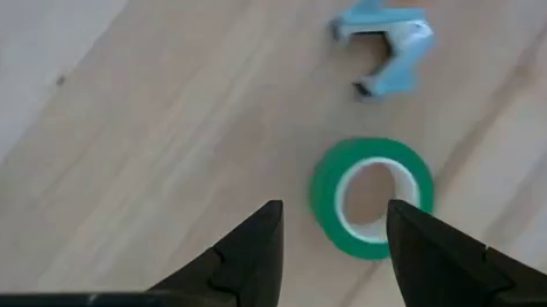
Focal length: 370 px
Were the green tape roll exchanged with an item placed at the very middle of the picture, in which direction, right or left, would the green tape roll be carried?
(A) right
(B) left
B
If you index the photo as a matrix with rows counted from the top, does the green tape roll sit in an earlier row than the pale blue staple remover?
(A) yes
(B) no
B
